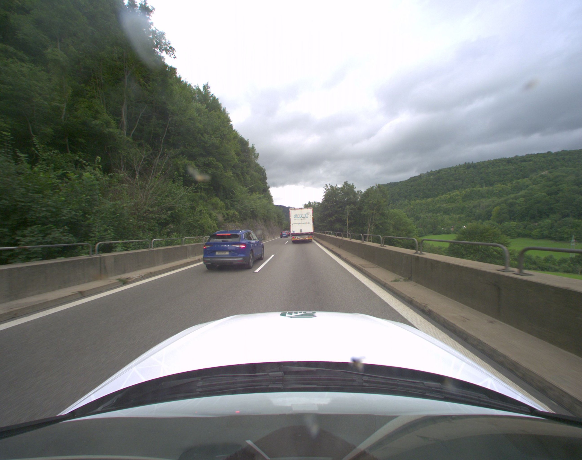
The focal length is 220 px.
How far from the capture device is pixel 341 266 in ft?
28.4

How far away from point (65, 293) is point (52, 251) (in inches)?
246

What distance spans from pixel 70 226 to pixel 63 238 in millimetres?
2606

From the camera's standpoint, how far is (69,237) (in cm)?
837

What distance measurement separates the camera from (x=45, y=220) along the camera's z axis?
8667 mm

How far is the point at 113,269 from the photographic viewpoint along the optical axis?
7006 mm

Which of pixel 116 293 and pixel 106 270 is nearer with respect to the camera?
pixel 116 293

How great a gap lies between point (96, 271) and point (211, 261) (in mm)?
3176

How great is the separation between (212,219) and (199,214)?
65.6 inches

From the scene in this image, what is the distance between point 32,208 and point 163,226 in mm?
9810

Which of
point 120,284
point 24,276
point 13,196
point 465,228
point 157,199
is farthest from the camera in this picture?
point 465,228

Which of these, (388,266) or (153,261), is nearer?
(388,266)

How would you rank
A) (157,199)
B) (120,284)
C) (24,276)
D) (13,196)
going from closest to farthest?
(24,276) < (120,284) < (13,196) < (157,199)

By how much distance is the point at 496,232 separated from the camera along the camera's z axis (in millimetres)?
61008

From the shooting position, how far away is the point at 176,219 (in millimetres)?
17617

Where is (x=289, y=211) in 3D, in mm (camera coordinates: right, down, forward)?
(-574, -1750, 22968)

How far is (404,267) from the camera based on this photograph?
605cm

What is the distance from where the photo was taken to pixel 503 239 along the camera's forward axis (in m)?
62.0

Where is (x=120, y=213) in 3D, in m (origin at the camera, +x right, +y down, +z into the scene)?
(-9.12, -0.79, 11.40)

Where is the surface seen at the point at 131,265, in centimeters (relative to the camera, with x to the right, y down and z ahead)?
(-580, 128, 769)

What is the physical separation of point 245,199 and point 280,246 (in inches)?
489

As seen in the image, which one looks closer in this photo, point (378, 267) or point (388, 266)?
point (388, 266)

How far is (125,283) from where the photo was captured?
6466mm
